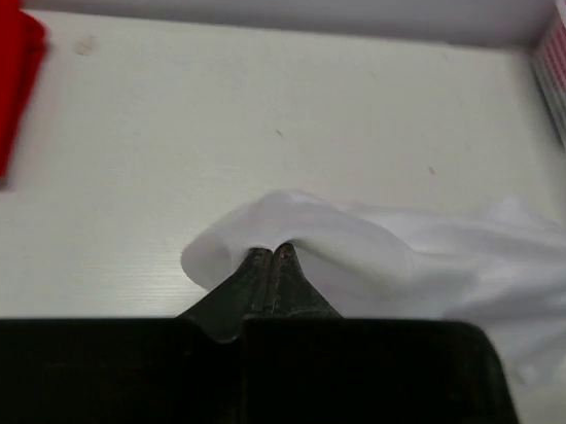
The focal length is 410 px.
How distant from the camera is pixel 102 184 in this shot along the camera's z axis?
1.458ft

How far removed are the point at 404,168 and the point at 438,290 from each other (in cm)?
33.5

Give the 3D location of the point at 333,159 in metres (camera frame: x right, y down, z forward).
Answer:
(0.064, -0.067, 0.507)

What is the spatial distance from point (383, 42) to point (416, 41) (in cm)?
5.7

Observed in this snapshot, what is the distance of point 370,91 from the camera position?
0.557 m

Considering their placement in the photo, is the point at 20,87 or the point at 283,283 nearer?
the point at 283,283

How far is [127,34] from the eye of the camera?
0.520 m

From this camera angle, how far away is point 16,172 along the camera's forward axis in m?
0.433

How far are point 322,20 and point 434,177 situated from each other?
27.2 cm

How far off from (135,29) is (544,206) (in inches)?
23.46

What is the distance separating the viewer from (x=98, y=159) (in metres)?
0.454

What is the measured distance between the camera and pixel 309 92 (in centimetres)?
53.8

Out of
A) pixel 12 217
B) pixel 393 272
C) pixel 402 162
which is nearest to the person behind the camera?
pixel 393 272

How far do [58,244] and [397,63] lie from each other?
19.70 inches

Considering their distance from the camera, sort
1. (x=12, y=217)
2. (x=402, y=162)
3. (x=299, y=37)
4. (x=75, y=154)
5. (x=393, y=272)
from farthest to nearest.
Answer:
(x=299, y=37) > (x=402, y=162) > (x=75, y=154) > (x=12, y=217) > (x=393, y=272)

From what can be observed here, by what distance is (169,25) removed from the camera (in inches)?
21.14

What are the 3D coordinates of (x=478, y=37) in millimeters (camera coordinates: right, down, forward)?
(307, -274, 621)

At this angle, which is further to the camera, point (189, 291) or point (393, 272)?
point (189, 291)

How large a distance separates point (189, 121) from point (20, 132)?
18.6cm

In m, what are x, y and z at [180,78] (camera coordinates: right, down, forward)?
(-0.130, -0.169, 0.510)

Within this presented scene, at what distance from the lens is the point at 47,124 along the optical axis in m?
0.458

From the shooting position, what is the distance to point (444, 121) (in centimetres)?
55.9
